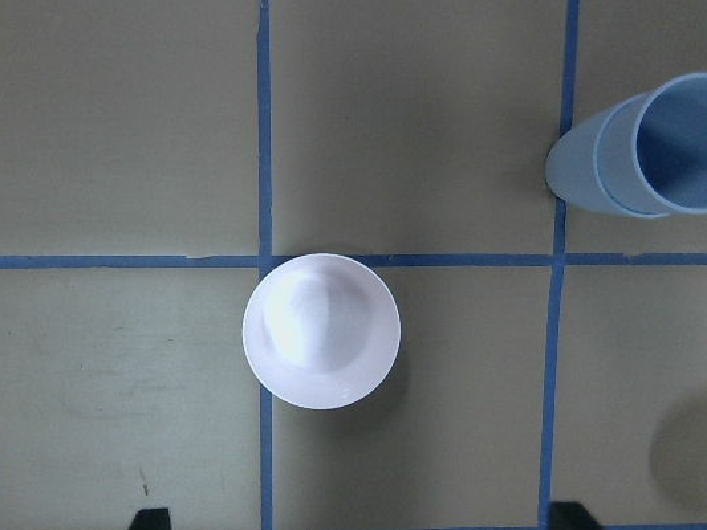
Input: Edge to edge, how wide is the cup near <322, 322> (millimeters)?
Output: 120 millimeters.
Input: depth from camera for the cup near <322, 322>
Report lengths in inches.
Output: 20.0 inches.
